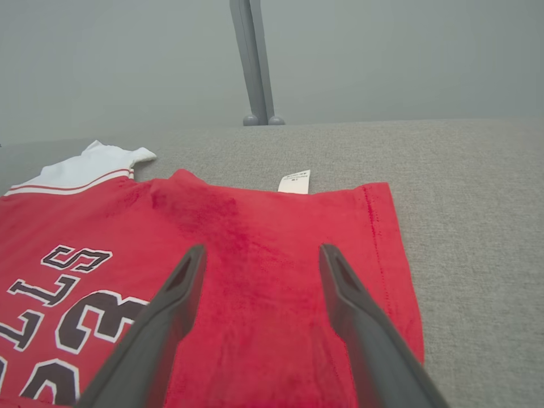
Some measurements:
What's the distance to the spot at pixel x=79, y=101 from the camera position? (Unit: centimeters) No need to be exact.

75 centimeters

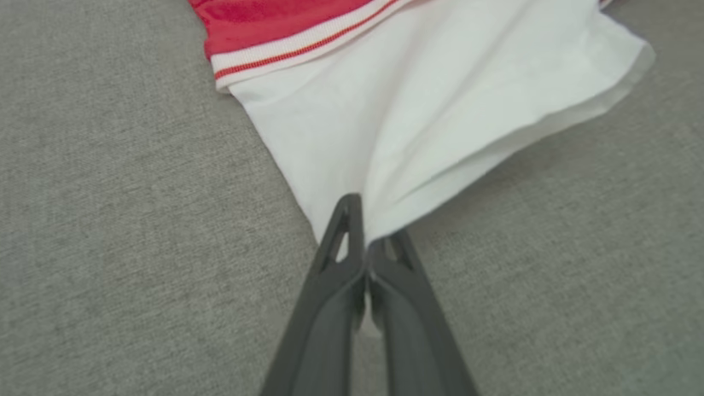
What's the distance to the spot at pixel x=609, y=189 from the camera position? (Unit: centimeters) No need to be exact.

14 centimeters

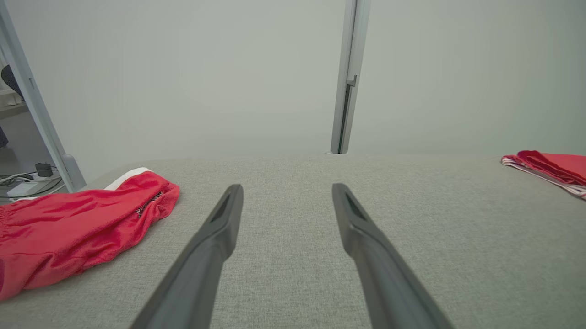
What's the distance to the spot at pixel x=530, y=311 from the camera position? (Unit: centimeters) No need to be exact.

19 centimeters

